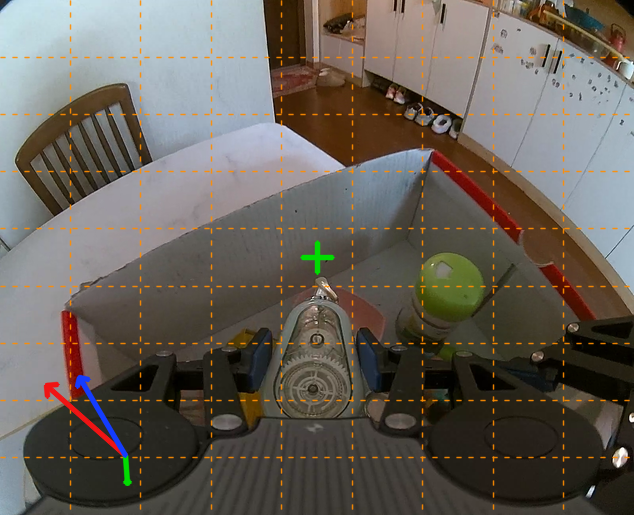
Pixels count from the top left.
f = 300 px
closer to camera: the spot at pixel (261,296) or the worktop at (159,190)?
the spot at pixel (261,296)

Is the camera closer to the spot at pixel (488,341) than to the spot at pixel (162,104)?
yes

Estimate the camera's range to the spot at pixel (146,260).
roughly 14.9 centimeters

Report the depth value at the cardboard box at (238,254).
roughly 18.5 centimeters

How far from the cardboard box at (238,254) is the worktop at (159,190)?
roughly 23.8 centimeters

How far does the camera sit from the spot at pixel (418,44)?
roughly 147.2 centimeters

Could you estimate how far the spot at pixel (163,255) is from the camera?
roughly 15.3 centimeters

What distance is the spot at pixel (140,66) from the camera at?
roughly 68.3 centimeters

